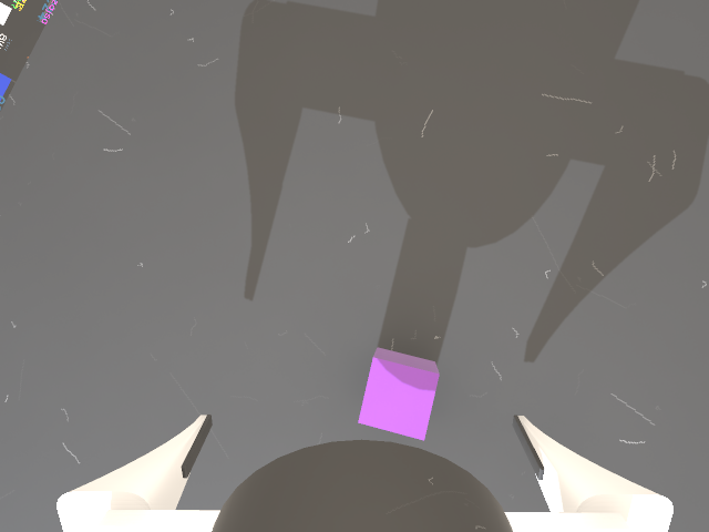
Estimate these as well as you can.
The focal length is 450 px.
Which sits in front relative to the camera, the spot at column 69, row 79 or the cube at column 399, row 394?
The cube at column 399, row 394
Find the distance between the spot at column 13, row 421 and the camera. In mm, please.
199 mm
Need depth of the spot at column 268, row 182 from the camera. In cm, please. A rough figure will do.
19 cm
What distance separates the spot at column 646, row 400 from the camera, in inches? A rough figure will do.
7 in
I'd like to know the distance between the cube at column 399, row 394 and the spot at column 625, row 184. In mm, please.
117 mm
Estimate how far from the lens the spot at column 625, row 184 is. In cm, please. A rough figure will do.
17 cm
